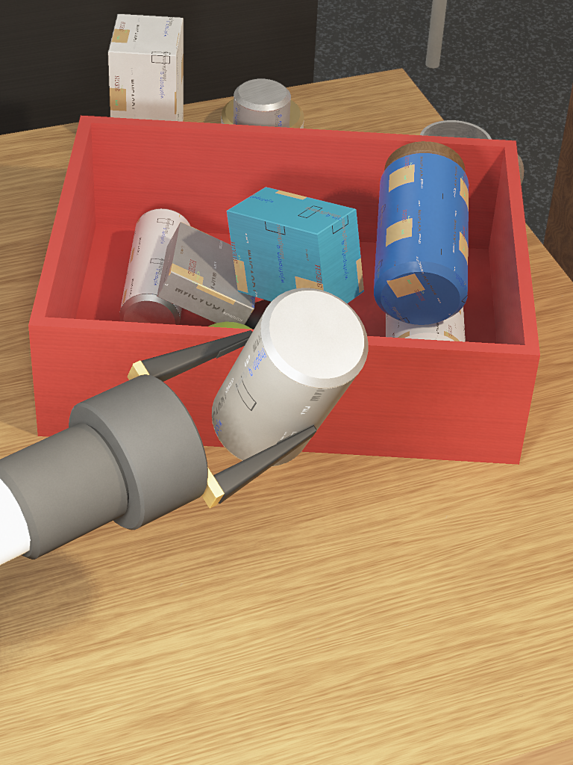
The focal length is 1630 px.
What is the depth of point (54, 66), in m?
1.967
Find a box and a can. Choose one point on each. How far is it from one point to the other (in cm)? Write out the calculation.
Box: pixel (146, 68), depth ≈ 157.7 cm
Can: pixel (289, 372), depth ≈ 93.2 cm
Gap across the image ≈ 32.9 cm
Depth gap = 157.7 - 93.2 = 64.5 cm
Straight-line distance = √(gap across the image² + depth gap²) = √(32.9² + 64.5²) = 72.4 cm
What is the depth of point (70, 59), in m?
1.969
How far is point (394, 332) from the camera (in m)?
1.381
